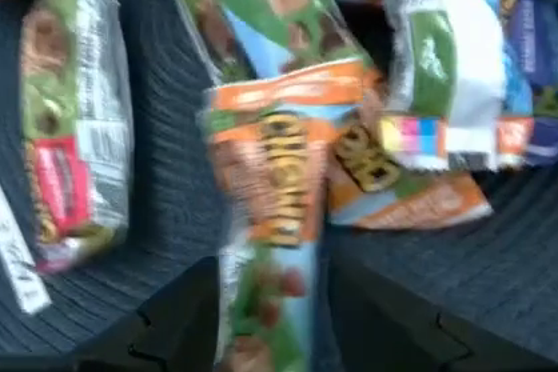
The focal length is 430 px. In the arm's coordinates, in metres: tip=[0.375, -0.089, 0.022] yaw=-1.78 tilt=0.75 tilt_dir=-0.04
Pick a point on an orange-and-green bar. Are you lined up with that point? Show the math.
Orange-and-green bar: pixel (267, 211)
Going straight down, the gripper lands at: (278, 277)
Offset right in the image ≈ -0.001 m
Offset up in the image ≈ 0.015 m
Image right, in the arm's axes = (cos(yaw), sin(yaw)) = (cos(-1.78), sin(-1.78)) = (-0.208, -0.978)
Image up, in the arm's axes = (-sin(yaw), cos(yaw)) = (0.978, -0.208)
Move = offset right * image right + offset up * image up = -0.001 * (-0.208, -0.978) + 0.015 * (0.978, -0.208) = (0.015, -0.002) m
New position = tip + move = (0.375, -0.089) + (0.015, -0.002) = (0.390, -0.091) m
Length of the move = sqrt(0.015^2 + (-0.002)^2) = 0.015 m
Lined up (within 0.02 m)? 0.015 < 0.02, so yes
